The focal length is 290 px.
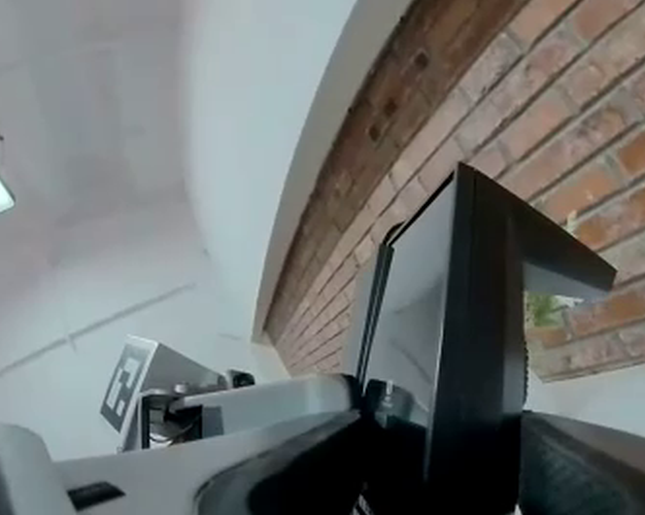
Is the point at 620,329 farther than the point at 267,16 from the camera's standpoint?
No

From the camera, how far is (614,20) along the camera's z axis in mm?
175

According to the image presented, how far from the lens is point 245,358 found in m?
2.73

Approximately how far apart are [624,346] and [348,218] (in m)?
0.72

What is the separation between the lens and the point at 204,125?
1493mm

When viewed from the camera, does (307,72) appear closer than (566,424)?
No

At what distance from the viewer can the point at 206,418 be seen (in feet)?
0.45

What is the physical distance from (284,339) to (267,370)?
736 mm

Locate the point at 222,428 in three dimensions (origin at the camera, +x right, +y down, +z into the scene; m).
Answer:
(-0.050, 0.076, 0.129)

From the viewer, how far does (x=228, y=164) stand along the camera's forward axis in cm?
127.3

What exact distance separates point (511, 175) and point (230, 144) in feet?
3.52

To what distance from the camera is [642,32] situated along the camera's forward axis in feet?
0.50

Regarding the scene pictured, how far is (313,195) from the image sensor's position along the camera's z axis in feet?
3.21

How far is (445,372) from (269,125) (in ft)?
2.68

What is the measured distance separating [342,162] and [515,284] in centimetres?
74.3

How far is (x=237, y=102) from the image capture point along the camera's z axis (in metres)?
0.96

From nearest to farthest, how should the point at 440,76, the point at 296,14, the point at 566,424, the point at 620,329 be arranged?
the point at 566,424 < the point at 620,329 < the point at 440,76 < the point at 296,14

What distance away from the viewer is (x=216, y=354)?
8.982 ft

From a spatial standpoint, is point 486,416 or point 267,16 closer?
point 486,416

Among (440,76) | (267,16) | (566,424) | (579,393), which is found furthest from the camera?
(267,16)

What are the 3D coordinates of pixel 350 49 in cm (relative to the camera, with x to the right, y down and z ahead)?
(2.5, -35.8, 46.0)

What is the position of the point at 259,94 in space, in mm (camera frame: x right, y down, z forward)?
(-191, -433, 779)

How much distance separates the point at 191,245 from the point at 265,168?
8.082ft
